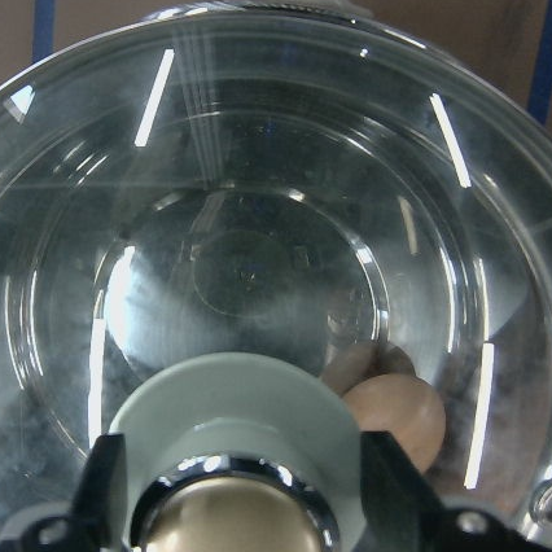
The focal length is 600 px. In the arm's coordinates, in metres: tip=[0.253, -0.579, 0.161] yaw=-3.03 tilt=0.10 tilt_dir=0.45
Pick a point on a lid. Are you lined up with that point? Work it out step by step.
Lid: pixel (294, 188)
Spot straight below the gripper: (247, 337)
Offset right in the image ≈ 0.019 m
Offset up in the image ≈ 0.069 m
Image right, in the arm's axes = (cos(yaw), sin(yaw)) = (cos(-3.03), sin(-3.03)) = (-0.994, -0.111)
Image up, in the arm's axes = (-sin(yaw), cos(yaw)) = (0.111, -0.994)
Move = offset right × image right + offset up × image up = 0.019 × (-0.994, -0.111) + 0.069 × (0.111, -0.994) = (-0.011, -0.071) m
Target = tip + move = (0.253, -0.579) + (-0.011, -0.071) = (0.242, -0.650) m
Length of the move = √((-0.011)² + (-0.071)²) = 0.072 m
Lined up (within 0.02 m)? 0.072 ≥ 0.02, so no
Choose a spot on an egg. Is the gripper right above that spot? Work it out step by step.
Egg: pixel (398, 403)
Spot straight below the gripper: (247, 337)
Offset right in the image ≈ 0.060 m
Offset up in the image ≈ -0.016 m
Image right, in the arm's axes = (cos(yaw), sin(yaw)) = (cos(-3.03), sin(-3.03)) = (-0.994, -0.111)
Image up, in the arm's axes = (-sin(yaw), cos(yaw)) = (0.111, -0.994)
Move = offset right × image right + offset up × image up = 0.060 × (-0.994, -0.111) + (-0.016) × (0.111, -0.994) = (-0.061, 0.009) m
Target = tip + move = (0.253, -0.579) + (-0.061, 0.009) = (0.192, -0.570) m
Length of the move = √((-0.061)² + 0.009²) = 0.062 m
Lined up (within 0.02 m)? 0.062 ≥ 0.02, so no
